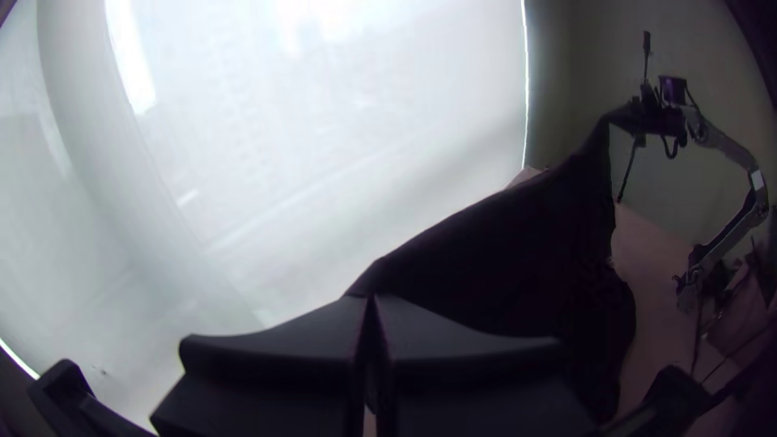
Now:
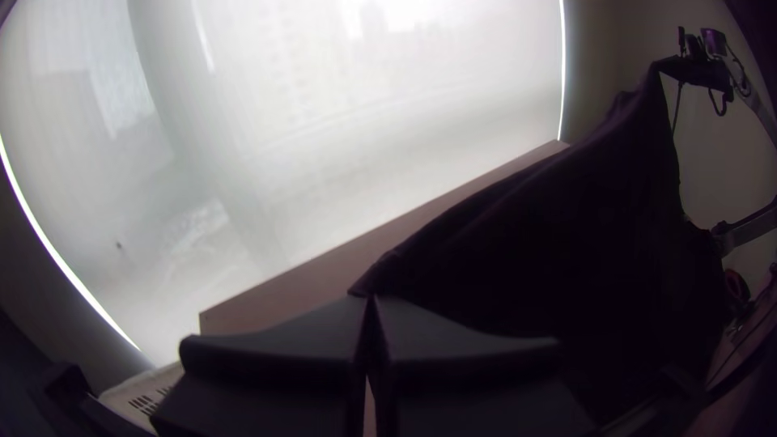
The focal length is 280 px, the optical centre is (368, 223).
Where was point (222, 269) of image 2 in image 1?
hidden
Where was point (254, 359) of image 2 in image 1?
on the gripper
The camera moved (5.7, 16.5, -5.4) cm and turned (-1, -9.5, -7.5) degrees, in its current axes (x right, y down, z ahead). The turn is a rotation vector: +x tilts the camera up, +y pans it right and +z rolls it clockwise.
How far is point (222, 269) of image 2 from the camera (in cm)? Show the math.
In image 1: hidden, so can't triangulate
Depth ~ 62.2 cm
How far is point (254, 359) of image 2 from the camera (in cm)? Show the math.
In image 1: it moves with the camera, so can't triangulate
Depth ~ 3.8 cm
